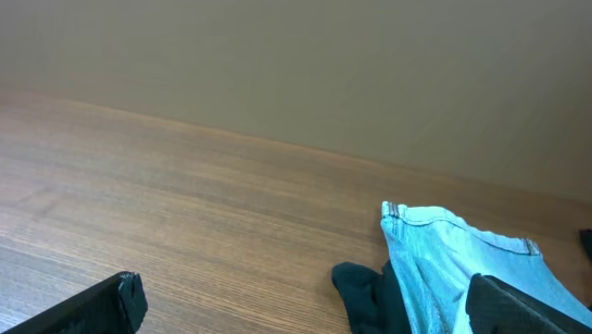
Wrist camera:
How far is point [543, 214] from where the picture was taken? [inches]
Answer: Roughly 20 inches.
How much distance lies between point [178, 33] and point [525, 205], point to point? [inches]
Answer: Roughly 25 inches.
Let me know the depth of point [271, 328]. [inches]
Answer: Roughly 12 inches.
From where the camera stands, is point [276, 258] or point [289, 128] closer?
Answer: Point [276, 258].
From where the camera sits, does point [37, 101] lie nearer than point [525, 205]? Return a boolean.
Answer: False
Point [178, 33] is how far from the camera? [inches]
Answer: Roughly 24 inches.
